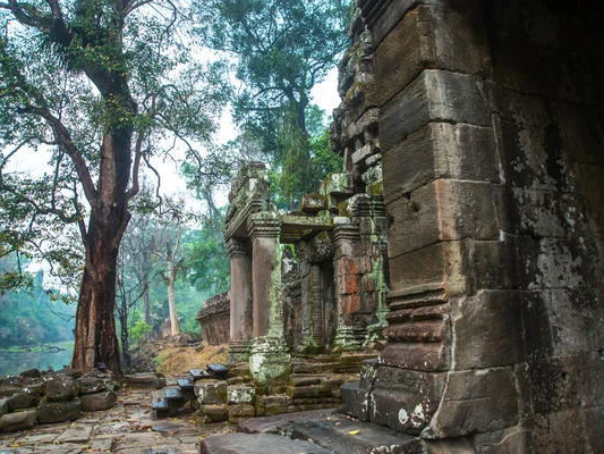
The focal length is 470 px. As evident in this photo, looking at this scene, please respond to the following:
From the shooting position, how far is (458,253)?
260 cm

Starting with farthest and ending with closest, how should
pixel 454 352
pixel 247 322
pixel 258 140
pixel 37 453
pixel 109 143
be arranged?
pixel 258 140 → pixel 109 143 → pixel 247 322 → pixel 37 453 → pixel 454 352

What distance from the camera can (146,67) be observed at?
41.8 ft

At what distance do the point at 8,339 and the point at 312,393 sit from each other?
146ft

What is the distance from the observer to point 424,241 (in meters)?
2.74

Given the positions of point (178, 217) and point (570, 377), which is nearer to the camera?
point (570, 377)

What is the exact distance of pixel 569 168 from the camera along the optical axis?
301cm

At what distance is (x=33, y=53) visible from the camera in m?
11.9

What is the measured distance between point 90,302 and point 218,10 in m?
17.9

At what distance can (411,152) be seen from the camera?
2901 mm

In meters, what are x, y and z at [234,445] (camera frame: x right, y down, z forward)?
(-0.41, 1.32, 2.85)

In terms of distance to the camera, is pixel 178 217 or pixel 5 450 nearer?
pixel 5 450

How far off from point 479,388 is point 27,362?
38.2 metres

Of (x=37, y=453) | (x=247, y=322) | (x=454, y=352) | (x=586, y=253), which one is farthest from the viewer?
(x=247, y=322)

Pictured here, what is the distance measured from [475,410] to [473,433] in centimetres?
12

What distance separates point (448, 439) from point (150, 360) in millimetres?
21013

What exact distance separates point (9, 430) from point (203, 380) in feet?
9.39

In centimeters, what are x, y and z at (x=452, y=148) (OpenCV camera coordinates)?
(87, -46, 272)

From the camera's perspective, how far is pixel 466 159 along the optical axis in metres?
2.73

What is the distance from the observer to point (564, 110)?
311 centimetres

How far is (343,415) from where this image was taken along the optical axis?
315 cm

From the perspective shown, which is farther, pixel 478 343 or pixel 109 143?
pixel 109 143

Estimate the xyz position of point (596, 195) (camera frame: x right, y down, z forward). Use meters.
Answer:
(1.91, -0.20, 3.05)
